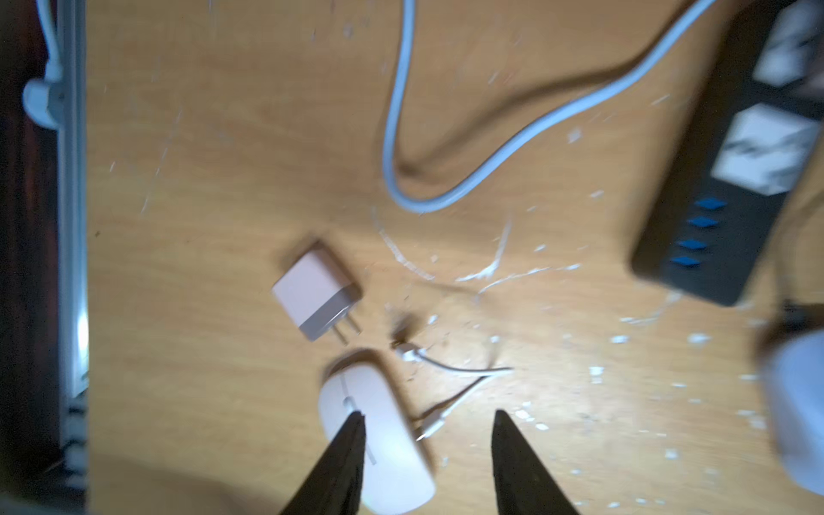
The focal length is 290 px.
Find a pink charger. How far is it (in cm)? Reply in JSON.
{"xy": [317, 294], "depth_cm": 18.7}
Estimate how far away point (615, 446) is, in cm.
20.3
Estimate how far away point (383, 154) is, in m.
0.188
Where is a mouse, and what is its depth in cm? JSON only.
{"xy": [379, 436], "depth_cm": 19.9}
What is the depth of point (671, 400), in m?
0.195
